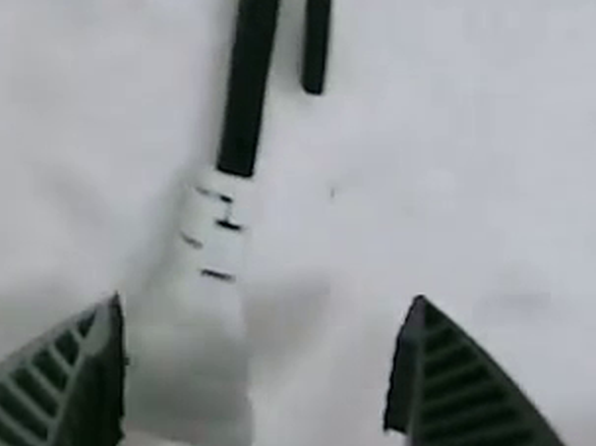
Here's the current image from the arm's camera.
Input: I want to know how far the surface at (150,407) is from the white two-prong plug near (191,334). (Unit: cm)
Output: From the surface at (150,407) to the white two-prong plug near (191,334) it is 1.4 cm.
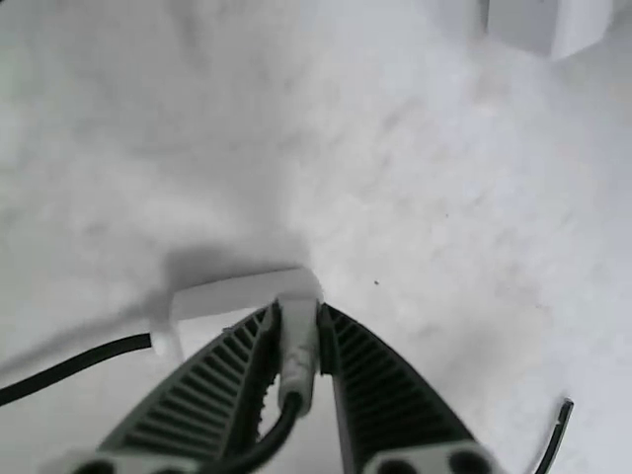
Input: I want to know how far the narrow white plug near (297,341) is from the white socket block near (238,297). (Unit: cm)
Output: From the narrow white plug near (297,341) to the white socket block near (238,297) it is 4.3 cm.
